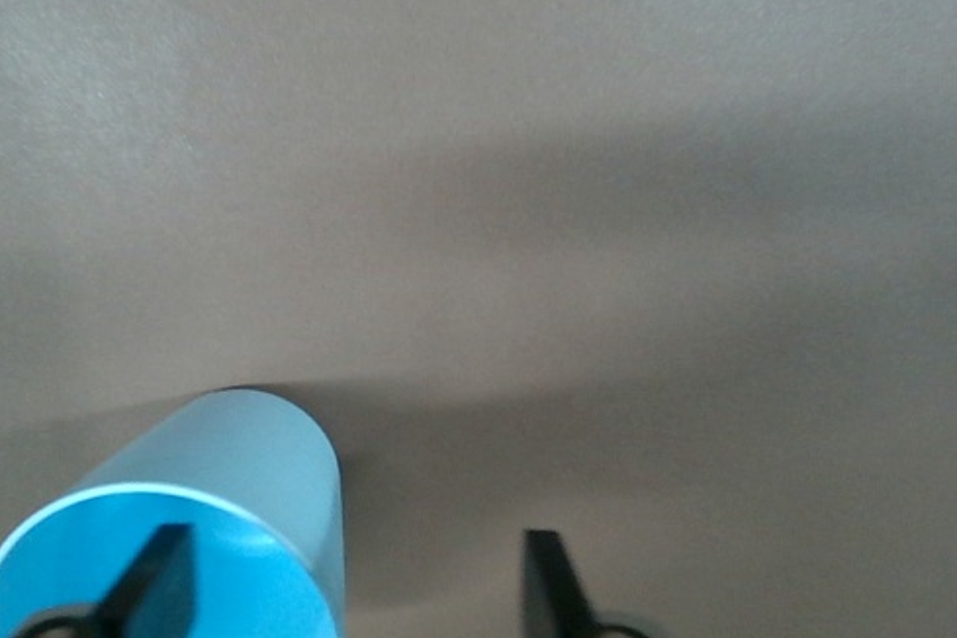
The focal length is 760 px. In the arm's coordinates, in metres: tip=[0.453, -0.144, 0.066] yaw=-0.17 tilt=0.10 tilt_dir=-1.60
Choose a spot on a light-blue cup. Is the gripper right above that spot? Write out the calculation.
Light-blue cup: pixel (245, 470)
Spot straight below the gripper: (368, 458)
Gap right in the picture ≈ -0.024 m
Gap up in the picture ≈ 0.025 m
Picture right, in the arm's axes = (cos(yaw), sin(yaw)) = (cos(-0.17), sin(-0.17)) = (0.986, -0.169)
Picture up, in the arm's axes = (-sin(yaw), cos(yaw)) = (0.169, 0.986)
Move = gap right × picture right + gap up × picture up = -0.024 × (0.986, -0.169) + 0.025 × (0.169, 0.986) = (-0.019, 0.029) m
Goal = tip + move = (0.453, -0.144) + (-0.019, 0.029) = (0.434, -0.115) m
Distance to move = √((-0.019)² + 0.029²) = 0.035 m
Lined up (within 0.02 m)? 0.035 ≥ 0.02, so no
